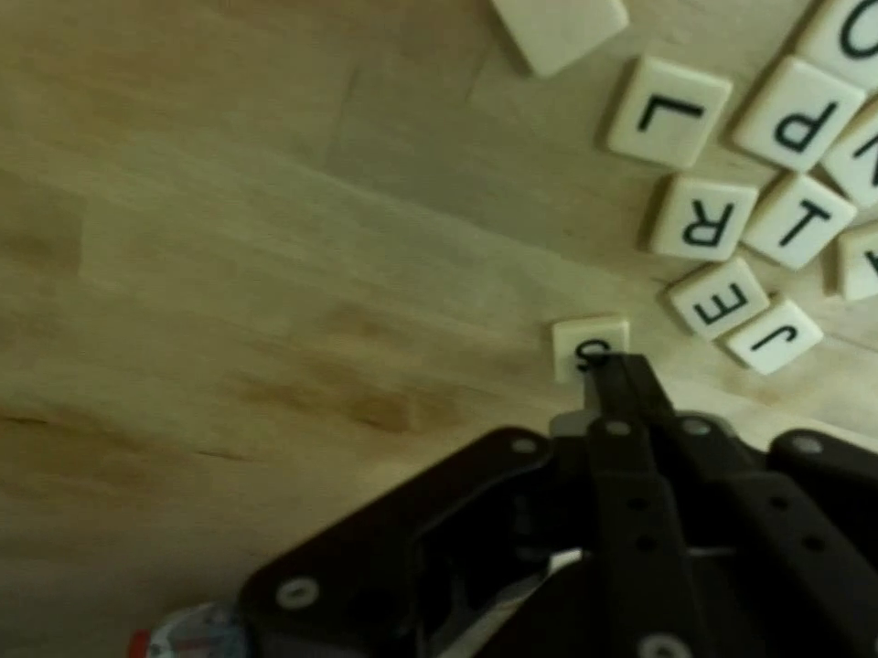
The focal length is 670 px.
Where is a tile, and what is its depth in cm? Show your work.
Location: (676, 97)
Edge pixels: (653, 161), (685, 67)
Apparent size = √((685 - 653)² + (161 - 67)²) = 99 px
Real size ≈ 1.8 cm
Distance from the camera = focal length · real size / apparent size = 670 · 1.8 / 99 = 12.2 cm
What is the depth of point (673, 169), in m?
0.140
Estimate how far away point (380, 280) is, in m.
0.153
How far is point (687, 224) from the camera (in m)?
0.144
